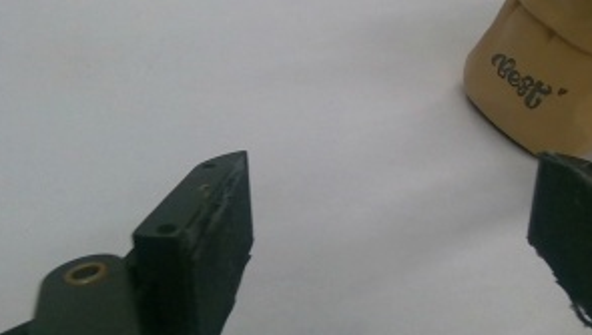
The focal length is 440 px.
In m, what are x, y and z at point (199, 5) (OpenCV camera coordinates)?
(-0.058, -0.100, 0.277)

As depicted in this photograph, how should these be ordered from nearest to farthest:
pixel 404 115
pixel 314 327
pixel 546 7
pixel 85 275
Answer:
pixel 85 275
pixel 314 327
pixel 546 7
pixel 404 115

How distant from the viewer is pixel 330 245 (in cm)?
16.5

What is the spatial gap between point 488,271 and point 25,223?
172 millimetres

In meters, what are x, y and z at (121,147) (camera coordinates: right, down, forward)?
(-0.073, -0.008, 0.194)

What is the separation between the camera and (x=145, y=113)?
0.21 meters

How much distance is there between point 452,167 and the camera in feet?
0.64

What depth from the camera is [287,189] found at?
0.18 metres

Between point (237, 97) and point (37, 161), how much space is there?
0.09 metres

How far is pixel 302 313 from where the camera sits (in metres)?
0.15

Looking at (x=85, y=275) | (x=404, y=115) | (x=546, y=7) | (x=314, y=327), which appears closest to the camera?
(x=85, y=275)

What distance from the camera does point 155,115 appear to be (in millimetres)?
209

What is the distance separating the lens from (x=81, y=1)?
27.0 cm

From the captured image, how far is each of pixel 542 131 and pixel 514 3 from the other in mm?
59

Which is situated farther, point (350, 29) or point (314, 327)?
point (350, 29)

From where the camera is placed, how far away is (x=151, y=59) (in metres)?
0.24

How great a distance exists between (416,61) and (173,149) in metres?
0.15

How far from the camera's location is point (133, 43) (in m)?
0.24

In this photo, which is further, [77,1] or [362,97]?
[77,1]

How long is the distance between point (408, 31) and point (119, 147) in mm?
184

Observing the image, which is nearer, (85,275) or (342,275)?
(85,275)

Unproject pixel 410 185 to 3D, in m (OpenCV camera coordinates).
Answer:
(0.050, 0.008, 0.187)

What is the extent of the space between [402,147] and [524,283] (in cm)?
8.0
